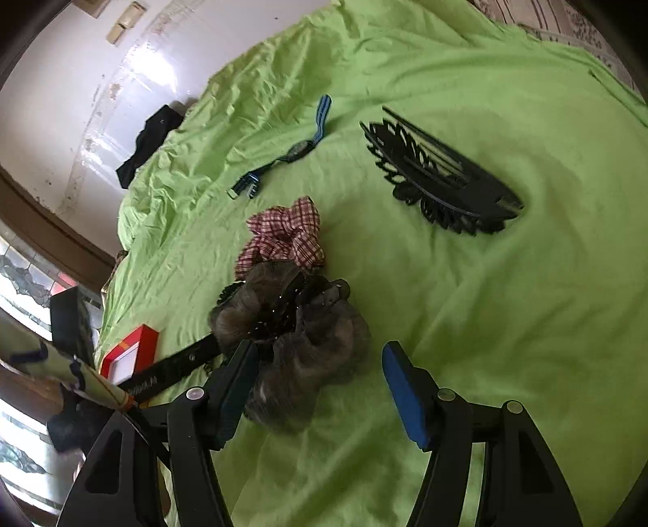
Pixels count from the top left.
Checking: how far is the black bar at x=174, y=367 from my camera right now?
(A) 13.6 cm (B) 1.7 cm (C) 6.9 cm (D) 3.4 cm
(A)
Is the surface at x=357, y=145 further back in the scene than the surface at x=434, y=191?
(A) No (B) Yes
(B)
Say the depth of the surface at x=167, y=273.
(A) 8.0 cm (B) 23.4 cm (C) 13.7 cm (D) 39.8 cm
(D)
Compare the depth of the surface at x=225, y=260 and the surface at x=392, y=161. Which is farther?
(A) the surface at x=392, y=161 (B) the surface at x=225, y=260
(B)
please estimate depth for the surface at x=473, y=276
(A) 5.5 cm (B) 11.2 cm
(B)
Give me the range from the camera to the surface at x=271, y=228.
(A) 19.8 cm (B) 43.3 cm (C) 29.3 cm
(A)
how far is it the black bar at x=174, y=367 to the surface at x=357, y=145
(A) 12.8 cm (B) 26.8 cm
(B)
